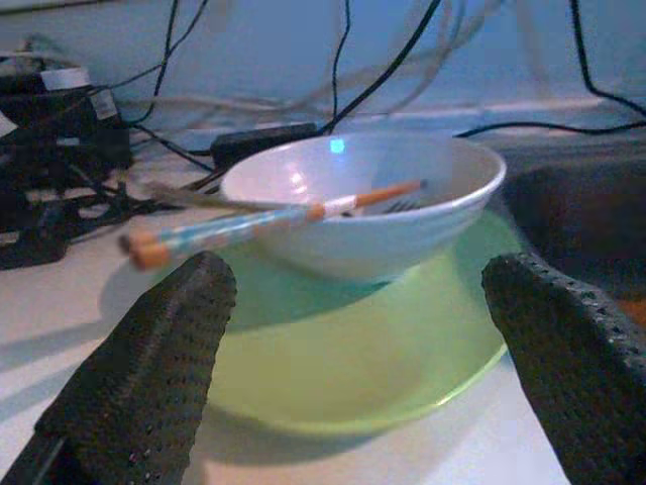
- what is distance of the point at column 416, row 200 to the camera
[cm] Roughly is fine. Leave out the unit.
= 28
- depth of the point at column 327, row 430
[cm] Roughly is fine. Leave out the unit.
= 14
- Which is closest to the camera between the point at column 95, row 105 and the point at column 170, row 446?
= point at column 170, row 446
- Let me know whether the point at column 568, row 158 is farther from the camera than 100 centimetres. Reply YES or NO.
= NO.
